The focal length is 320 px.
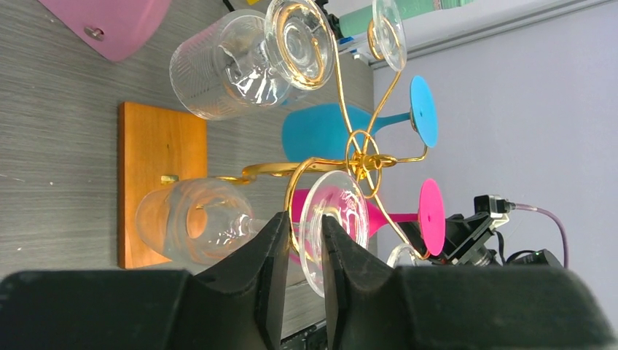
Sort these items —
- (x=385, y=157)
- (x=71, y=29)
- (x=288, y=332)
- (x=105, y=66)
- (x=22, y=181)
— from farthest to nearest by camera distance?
(x=288, y=332), (x=105, y=66), (x=71, y=29), (x=22, y=181), (x=385, y=157)

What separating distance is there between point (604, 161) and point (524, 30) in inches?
14.60

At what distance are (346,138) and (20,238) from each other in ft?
1.187

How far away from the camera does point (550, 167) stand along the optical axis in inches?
29.66

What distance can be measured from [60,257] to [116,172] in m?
0.113

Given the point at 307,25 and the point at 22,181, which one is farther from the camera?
the point at 22,181

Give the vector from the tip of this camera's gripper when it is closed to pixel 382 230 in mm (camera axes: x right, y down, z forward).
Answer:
(236, 152, 839)

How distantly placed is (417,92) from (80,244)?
1.362 ft

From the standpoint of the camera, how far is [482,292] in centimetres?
3.2

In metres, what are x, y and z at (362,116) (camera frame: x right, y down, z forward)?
(0.062, -0.069, 0.363)

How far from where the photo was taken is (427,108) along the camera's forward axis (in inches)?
13.45

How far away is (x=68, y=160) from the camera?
362mm

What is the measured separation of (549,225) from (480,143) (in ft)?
0.842

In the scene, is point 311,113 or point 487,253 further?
point 487,253

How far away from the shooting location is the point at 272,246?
95 mm

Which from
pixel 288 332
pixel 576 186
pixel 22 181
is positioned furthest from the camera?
pixel 576 186

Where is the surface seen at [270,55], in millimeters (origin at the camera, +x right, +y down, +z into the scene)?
(-21, -66, 171)

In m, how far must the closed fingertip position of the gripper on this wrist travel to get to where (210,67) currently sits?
0.116

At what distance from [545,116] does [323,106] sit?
687 millimetres

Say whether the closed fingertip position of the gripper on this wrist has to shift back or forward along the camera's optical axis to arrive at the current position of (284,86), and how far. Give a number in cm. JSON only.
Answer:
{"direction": "forward", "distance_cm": 5.6}

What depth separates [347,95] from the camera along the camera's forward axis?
88.9 centimetres

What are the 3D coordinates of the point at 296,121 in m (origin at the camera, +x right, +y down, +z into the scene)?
(-0.015, -0.067, 0.387)

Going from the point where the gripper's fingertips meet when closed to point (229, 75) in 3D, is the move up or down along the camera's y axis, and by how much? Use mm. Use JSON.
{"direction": "up", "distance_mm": 80}

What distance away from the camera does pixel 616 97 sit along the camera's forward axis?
2.262 feet

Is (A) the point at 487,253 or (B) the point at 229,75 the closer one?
(B) the point at 229,75

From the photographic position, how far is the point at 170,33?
47.1 centimetres

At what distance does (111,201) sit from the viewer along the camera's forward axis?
394 mm
